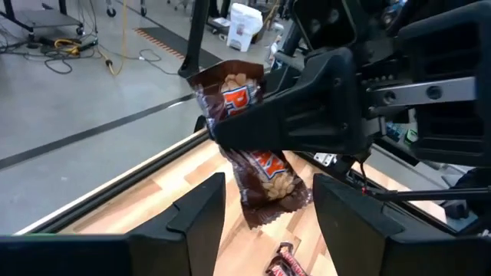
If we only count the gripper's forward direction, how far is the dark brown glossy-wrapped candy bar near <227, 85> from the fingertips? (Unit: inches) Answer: Roughly 1.5 in
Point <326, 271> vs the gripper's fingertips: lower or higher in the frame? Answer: Lower
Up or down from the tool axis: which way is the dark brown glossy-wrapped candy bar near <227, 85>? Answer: Up
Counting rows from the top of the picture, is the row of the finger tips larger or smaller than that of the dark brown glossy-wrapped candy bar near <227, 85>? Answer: Larger
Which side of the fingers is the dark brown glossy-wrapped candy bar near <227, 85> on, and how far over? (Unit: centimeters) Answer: Left by 2.1 cm
